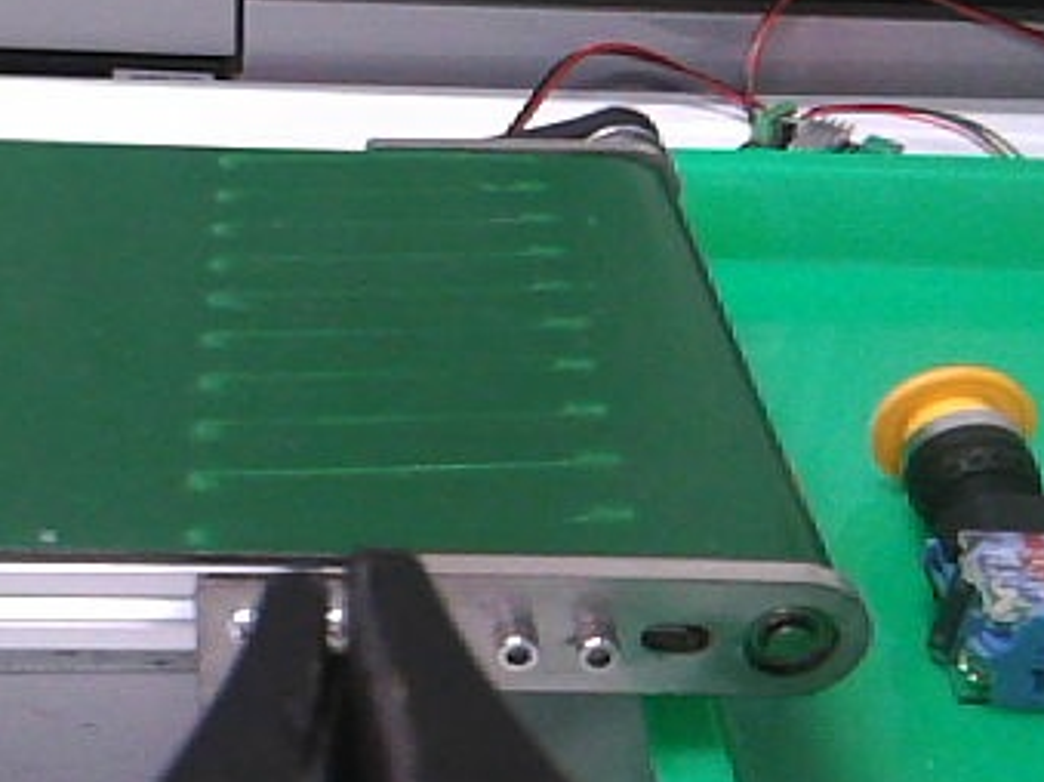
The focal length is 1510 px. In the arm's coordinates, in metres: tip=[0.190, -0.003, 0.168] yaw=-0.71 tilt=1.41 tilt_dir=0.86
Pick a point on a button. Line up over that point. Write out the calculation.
Button: at (990, 521)
Spot straight below the gripper: below the picture
Gap right in the picture ≈ 0.137 m
Gap up in the picture ≈ 0.176 m
Picture right, in the arm's axes = (cos(yaw), sin(yaw)) = (cos(-0.71), sin(-0.71)) = (0.758, -0.652)
Picture up, in the arm's axes = (-sin(yaw), cos(yaw)) = (0.652, 0.758)
Move = gap right × picture right + gap up × picture up = 0.137 × (0.758, -0.652) + 0.176 × (0.652, 0.758) = (0.219, 0.044) m
Goal = tip + move = (0.190, -0.003) + (0.219, 0.044) = (0.409, 0.041) m
Distance to move = √(0.219² + 0.044²) = 0.223 m
Already lined up (within 0.02 m)? 0.223 ≥ 0.02, so no
